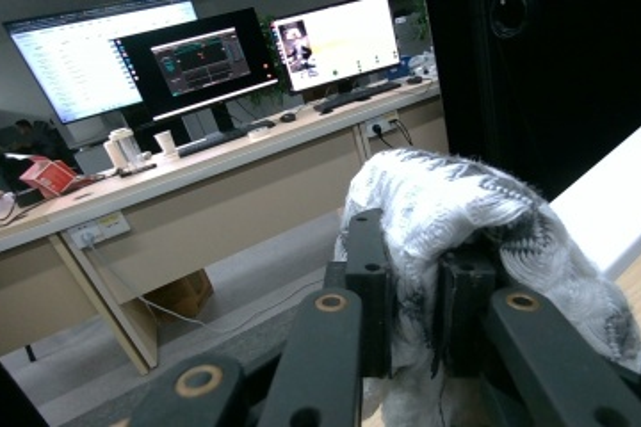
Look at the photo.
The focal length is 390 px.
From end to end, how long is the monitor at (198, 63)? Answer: I'd guess 0.610 m.
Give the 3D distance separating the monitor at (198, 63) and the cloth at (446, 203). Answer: Around 1.951 m, point to point.
